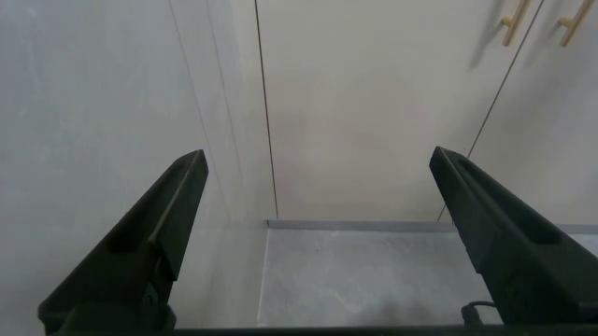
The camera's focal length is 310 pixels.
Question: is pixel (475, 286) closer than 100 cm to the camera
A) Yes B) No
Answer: A) Yes

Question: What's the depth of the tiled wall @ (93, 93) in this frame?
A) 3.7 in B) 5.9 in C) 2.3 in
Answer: B) 5.9 in

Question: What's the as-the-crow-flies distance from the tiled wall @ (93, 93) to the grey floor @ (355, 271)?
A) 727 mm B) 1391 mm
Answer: A) 727 mm

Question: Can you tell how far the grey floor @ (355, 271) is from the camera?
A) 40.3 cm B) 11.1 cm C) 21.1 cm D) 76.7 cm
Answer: D) 76.7 cm

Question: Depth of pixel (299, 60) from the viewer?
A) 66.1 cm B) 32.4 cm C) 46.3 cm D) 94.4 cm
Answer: C) 46.3 cm

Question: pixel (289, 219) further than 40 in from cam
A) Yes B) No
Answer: B) No

